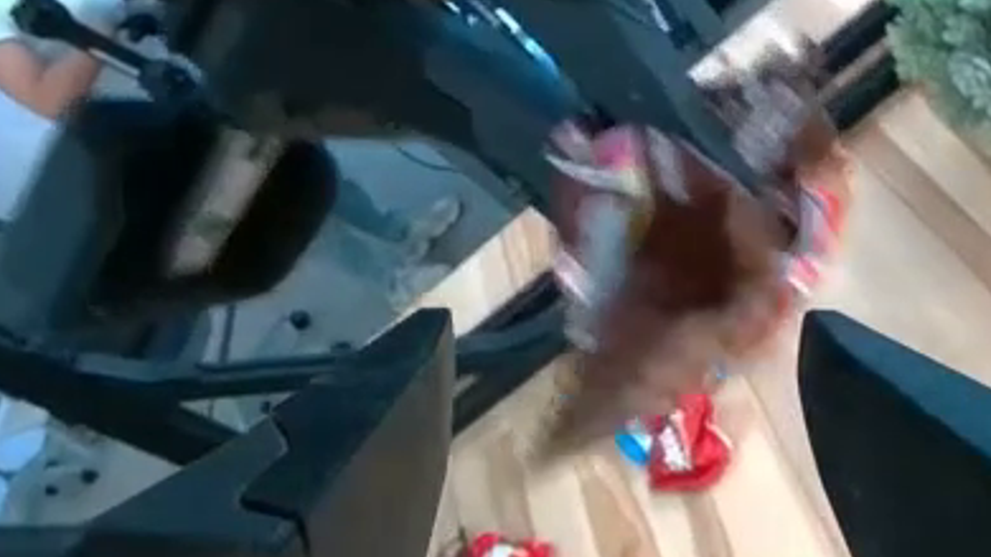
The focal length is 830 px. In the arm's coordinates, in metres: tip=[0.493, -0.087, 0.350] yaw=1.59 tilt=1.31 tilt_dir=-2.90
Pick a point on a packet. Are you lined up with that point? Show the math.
Packet: pixel (682, 242)
Spot straight below the gripper: (651, 357)
Offset right in the picture ≈ 0.011 m
Offset up in the picture ≈ 0.009 m
Picture right, in the arm's axes = (cos(yaw), sin(yaw)) = (cos(1.59), sin(1.59)) = (-0.019, 1.000)
Picture up, in the arm's axes = (-sin(yaw), cos(yaw)) = (-1.000, -0.019)
Move = offset right · picture right + offset up · picture up = 0.011 · (-0.019, 1.000) + 0.009 · (-1.000, -0.019) = (-0.009, 0.011) m
Target = tip + move = (0.493, -0.087) + (-0.009, 0.011) = (0.484, -0.076) m
Distance to move = √((-0.009)² + 0.011²) = 0.014 m
Lined up (within 0.02 m)? 0.014 < 0.02, so yes
